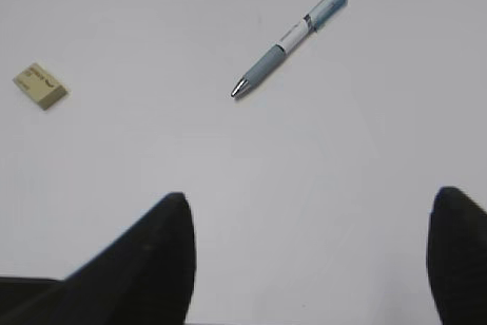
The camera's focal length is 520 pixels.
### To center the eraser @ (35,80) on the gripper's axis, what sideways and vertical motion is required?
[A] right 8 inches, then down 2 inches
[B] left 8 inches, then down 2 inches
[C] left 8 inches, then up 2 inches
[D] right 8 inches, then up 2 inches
B

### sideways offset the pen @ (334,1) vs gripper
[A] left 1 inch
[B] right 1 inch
B

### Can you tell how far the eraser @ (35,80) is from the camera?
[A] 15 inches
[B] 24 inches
A

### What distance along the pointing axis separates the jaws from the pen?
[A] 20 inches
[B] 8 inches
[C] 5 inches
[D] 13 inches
D

